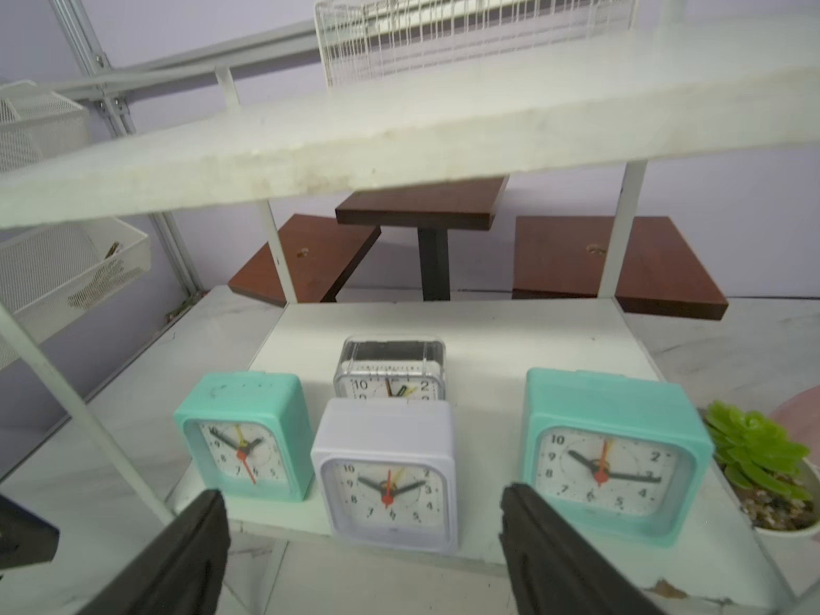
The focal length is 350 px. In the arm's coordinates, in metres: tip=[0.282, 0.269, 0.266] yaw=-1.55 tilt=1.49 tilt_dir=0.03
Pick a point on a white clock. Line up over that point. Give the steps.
White clock: at (387, 475)
Spot straight below the gripper: below the image
Error right in the image ≈ 0.001 m
Error up in the image ≈ 0.041 m
Image right, in the arm's axes = (cos(yaw), sin(yaw)) = (cos(-1.55), sin(-1.55)) = (0.021, -1.000)
Image up, in the arm's axes = (-sin(yaw), cos(yaw)) = (1.000, 0.021)
Move = error right * image right + error up * image up = 0.001 * (0.021, -1.000) + 0.041 * (1.000, 0.021) = (0.041, 0.000) m
Goal = tip + move = (0.282, 0.269) + (0.041, 0.000) = (0.323, 0.269) m
Length of the move = sqrt(0.041^2 + 0.000^2) = 0.041 m
Lined up before the move (within 0.02 m)? 0.041 >= 0.02, so no
